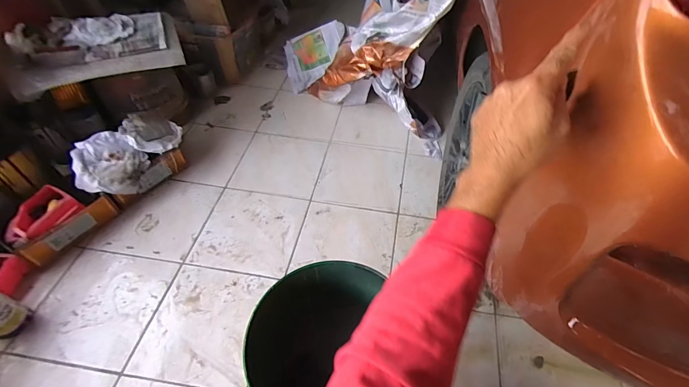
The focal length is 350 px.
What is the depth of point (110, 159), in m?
1.016
